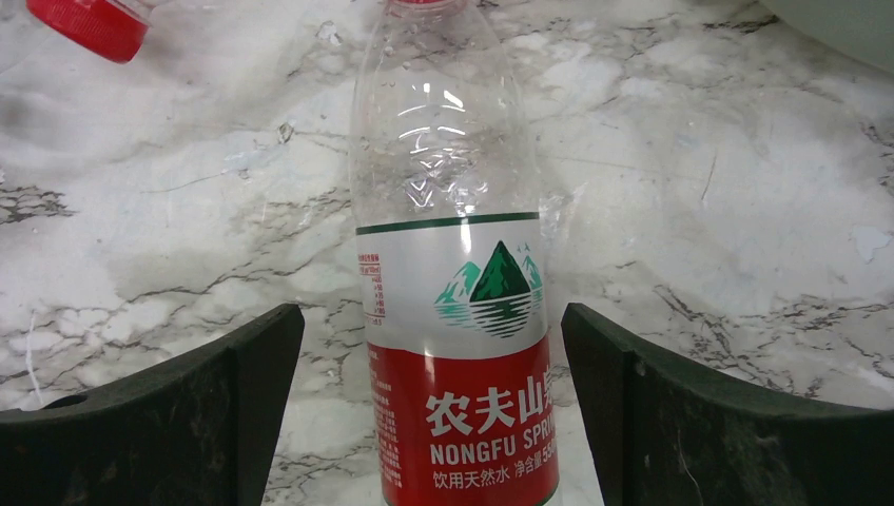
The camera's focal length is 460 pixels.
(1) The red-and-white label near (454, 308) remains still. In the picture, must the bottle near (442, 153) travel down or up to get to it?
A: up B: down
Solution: B
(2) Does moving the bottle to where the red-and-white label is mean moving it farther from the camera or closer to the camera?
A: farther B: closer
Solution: B
